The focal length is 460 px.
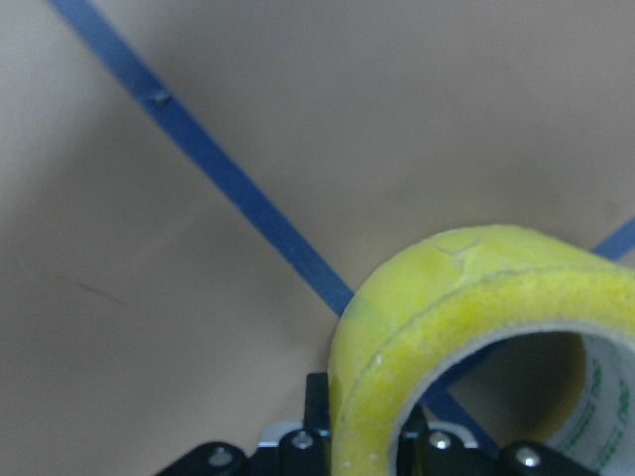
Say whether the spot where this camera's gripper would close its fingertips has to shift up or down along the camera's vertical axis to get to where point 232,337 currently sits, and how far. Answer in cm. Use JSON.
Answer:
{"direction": "up", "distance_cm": 2.0}

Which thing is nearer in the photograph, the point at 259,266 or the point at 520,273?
the point at 520,273

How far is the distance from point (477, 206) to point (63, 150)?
0.488ft

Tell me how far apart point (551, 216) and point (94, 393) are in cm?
18.7

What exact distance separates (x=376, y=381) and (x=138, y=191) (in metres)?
0.106

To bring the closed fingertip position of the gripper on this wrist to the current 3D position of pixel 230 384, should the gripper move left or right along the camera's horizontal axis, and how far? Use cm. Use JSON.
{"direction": "left", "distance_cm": 4.8}

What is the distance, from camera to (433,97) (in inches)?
6.37

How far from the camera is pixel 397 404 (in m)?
0.113

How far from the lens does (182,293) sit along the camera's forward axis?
0.172 metres

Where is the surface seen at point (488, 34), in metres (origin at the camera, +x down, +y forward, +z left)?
(-0.071, 0.158, -0.058)

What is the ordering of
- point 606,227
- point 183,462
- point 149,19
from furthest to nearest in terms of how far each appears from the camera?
point 606,227
point 149,19
point 183,462

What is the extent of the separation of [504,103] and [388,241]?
0.064 metres

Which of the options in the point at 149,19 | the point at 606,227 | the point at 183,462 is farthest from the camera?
the point at 606,227

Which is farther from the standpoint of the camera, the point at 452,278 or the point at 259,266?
the point at 259,266

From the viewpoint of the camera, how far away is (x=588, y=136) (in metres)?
0.168

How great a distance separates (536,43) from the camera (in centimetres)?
16.0

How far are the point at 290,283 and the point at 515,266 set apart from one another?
8.6cm

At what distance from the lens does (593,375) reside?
16.3 cm

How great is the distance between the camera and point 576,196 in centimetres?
17.3

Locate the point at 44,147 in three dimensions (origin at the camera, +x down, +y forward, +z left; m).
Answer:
(-0.032, 0.157, 0.095)

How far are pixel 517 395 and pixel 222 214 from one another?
0.137m

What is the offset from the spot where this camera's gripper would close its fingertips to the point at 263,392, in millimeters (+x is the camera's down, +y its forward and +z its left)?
(3, 22, 35)

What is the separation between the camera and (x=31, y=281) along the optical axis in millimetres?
167

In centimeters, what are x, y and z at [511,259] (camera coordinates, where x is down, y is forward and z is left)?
(0.5, 11.6, -4.8)

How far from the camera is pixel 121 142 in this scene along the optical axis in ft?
0.521

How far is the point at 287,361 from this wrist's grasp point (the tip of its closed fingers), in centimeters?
3.4

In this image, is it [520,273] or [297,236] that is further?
[297,236]
